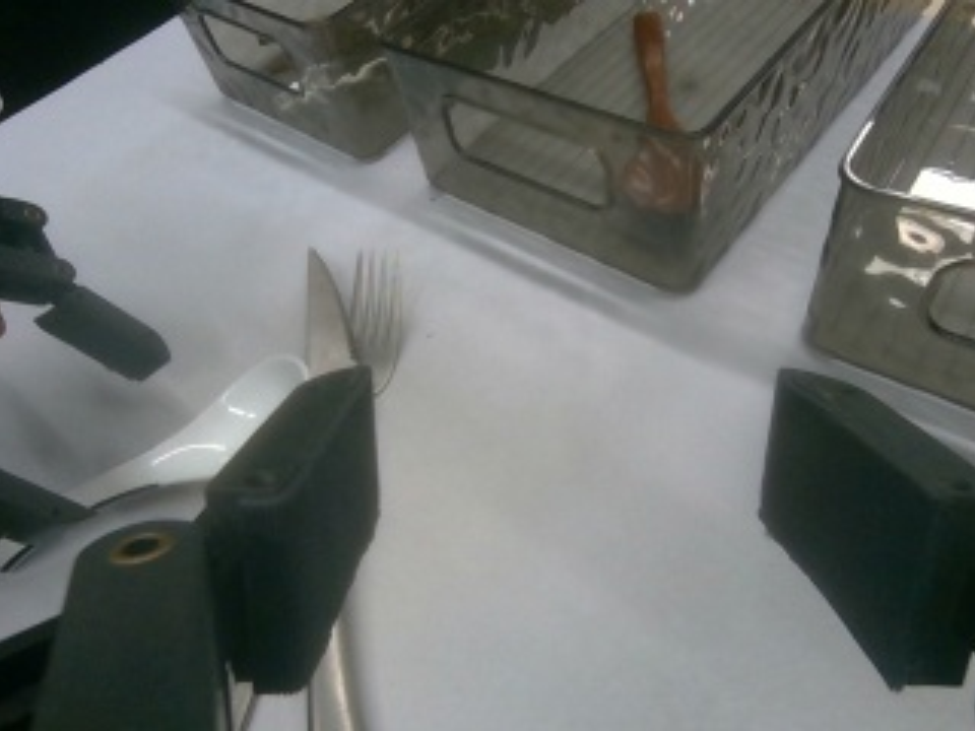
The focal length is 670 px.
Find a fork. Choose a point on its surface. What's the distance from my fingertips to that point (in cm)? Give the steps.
Where the fingertips would meet: pixel (563, 405), depth: about 11.2 cm
Fork: pixel (379, 287), depth: about 29.9 cm
Forward = object depth - fingertip depth = 29.9 - 11.2 = 18.7 cm
Right of the fingertips: about -6.8 cm
Down from the fingertips: about -4.2 cm
Straight-line distance = sqrt(forward^2 + right^2 + down^2) = sqrt(18.7^2 + (-6.8)^2 + (-4.2)^2) = 20.3 cm
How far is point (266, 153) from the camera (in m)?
0.376
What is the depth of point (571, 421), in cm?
24.3
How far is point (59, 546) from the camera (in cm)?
24.6
